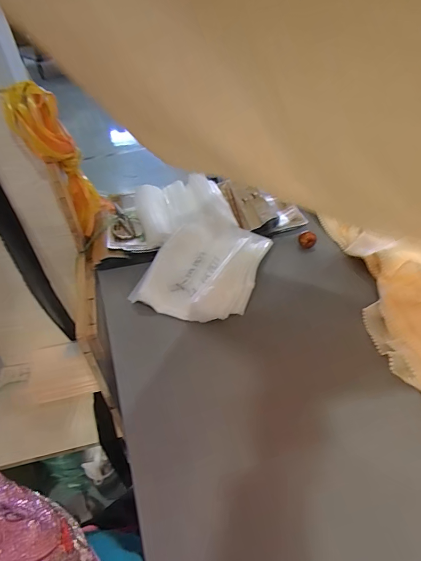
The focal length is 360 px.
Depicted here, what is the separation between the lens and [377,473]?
0.456m

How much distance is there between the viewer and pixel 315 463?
0.472m

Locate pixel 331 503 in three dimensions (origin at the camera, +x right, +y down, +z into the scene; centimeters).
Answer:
(15.3, 28.2, 45.3)

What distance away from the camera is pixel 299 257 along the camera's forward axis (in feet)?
2.619

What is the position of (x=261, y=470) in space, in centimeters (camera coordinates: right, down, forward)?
(6.9, 25.4, 47.9)

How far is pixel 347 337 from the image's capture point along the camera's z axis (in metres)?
0.621

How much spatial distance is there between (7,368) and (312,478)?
3.001 feet

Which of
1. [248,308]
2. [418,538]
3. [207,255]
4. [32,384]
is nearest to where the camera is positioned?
[418,538]

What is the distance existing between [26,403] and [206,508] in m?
0.649

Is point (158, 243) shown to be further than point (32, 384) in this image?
No

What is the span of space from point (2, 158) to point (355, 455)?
778 millimetres

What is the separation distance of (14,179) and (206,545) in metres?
0.723

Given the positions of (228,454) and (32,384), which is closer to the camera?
(228,454)

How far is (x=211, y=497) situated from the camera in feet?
1.565

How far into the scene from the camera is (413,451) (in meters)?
0.467

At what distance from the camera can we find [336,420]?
19.50 inches

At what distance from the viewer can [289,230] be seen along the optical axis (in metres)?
0.858

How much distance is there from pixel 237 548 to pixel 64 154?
2.287ft

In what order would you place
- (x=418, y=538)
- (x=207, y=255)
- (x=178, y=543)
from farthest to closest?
1. (x=207, y=255)
2. (x=178, y=543)
3. (x=418, y=538)

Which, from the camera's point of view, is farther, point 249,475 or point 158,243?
point 158,243

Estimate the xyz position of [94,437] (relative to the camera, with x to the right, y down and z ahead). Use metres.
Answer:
(-0.307, 0.416, 0.955)

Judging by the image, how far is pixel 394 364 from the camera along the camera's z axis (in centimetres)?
56.1

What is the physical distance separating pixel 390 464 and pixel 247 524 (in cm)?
19.9
